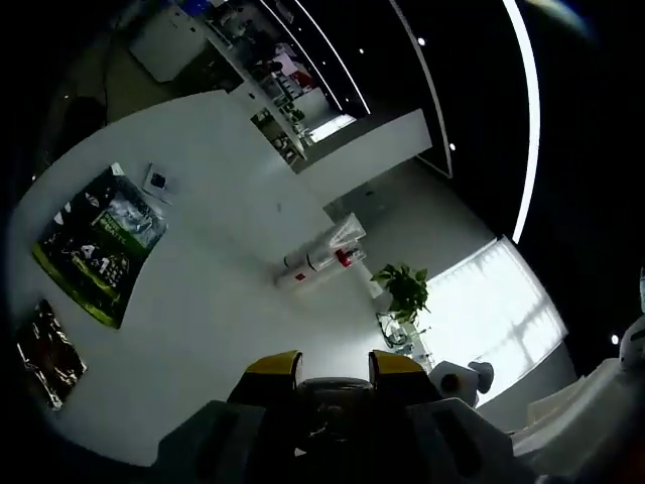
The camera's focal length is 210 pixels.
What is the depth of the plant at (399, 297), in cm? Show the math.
True size ≈ 35.6 cm
Edges: (399, 267), (399, 323)
Size in the image = 323 − 267 = 56 px
Distance from the camera = focal length × true size ÷ size in the image = 210 × 35.6 ÷ 56 = 133.5 cm
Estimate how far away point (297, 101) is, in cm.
458.5
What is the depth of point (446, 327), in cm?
229.7
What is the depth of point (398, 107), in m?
2.579
